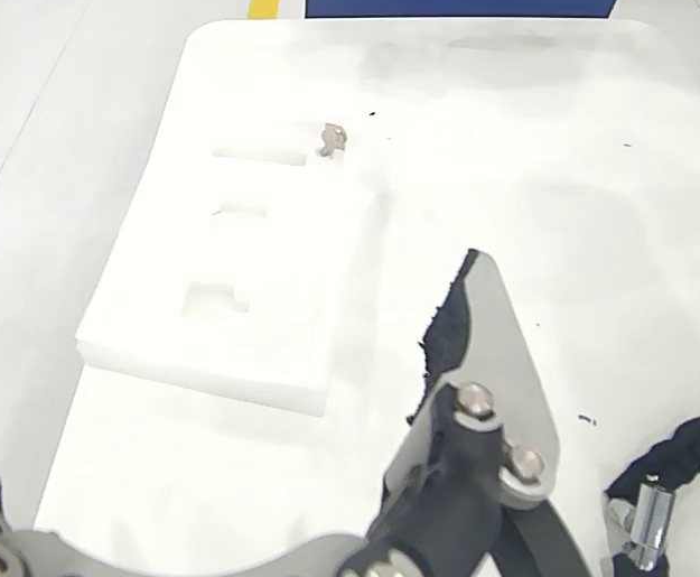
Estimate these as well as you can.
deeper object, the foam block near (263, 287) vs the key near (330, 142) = key
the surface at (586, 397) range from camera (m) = 0.47
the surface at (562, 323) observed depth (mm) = 499
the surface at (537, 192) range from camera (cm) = 58
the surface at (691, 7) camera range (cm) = 187
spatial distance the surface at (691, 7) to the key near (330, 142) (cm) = 186
